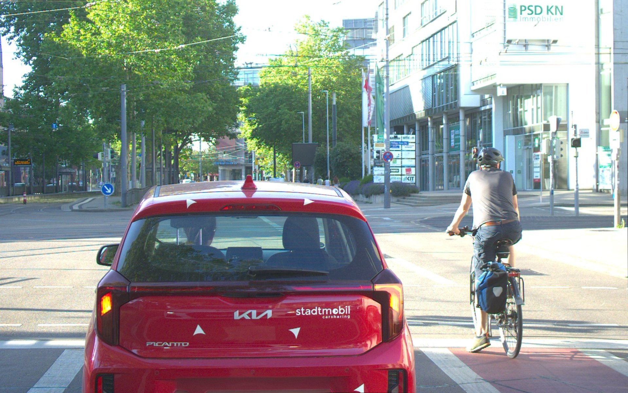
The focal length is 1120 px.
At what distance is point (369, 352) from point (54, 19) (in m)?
76.0

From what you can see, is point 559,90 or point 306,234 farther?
point 559,90

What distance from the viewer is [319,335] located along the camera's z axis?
5.11 metres

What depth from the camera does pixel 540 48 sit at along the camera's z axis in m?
66.6

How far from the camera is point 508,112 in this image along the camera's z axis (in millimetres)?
75380

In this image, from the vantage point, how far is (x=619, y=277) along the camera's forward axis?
17.9 m

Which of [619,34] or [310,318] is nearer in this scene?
[310,318]

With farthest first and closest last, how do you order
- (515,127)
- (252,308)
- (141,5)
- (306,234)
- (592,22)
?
(515,127) > (592,22) > (141,5) > (306,234) > (252,308)

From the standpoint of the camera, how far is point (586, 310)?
13.2m

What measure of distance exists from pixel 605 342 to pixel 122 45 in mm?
53491

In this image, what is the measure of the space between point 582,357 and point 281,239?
5256 millimetres

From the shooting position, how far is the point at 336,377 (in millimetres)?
5080

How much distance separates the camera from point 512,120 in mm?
75411

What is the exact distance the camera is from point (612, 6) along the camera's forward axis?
2508 inches

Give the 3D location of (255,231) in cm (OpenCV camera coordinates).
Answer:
(-26, 18, 527)

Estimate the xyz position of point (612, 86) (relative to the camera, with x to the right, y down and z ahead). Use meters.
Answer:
(17.11, -6.00, 63.80)

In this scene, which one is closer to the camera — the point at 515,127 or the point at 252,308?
the point at 252,308

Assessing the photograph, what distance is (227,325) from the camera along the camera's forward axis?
5.07 metres

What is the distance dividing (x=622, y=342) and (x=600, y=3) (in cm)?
5915

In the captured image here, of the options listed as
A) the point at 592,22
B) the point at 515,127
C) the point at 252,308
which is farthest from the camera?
the point at 515,127

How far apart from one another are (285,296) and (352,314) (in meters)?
0.32

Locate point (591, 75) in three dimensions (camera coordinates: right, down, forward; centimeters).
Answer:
(1670, -690, 6684)

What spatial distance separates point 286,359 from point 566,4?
64081 millimetres
